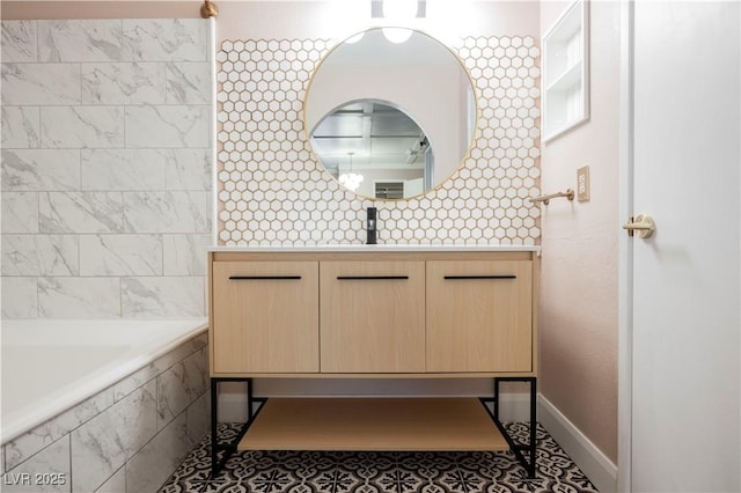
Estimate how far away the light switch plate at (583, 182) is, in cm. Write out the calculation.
Edge pixels: (583, 166), (582, 202)
True size ≈ 14.0 cm
Apparent size = √((583 − 582)² + (202 − 166)²) = 36 px
Focal length ≈ 420 px
Distance from the camera = focal length × true size / apparent size = 420 × 14.0 / 36 = 163.3 cm
